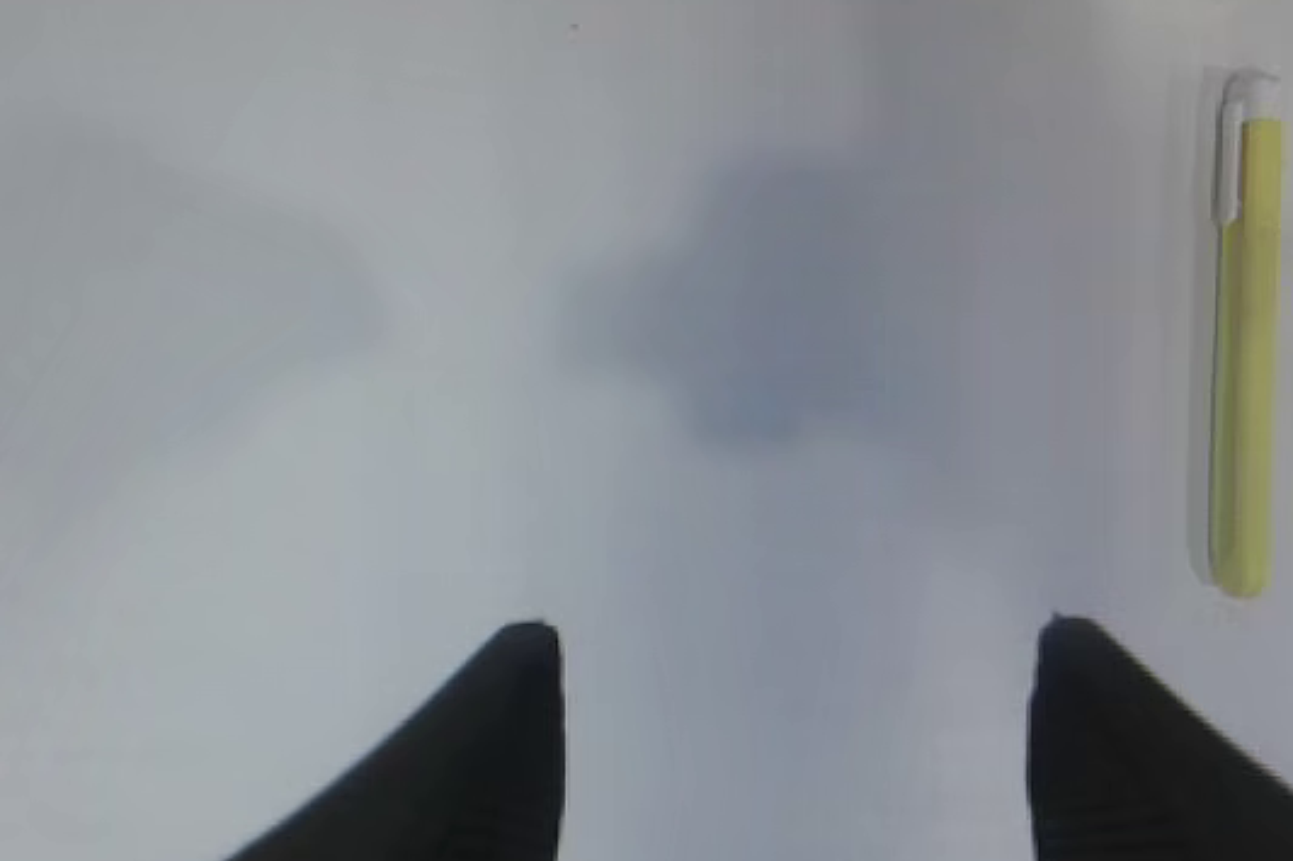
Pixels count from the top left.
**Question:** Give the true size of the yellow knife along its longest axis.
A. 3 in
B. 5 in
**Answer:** B

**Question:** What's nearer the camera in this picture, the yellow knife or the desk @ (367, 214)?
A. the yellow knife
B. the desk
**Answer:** B

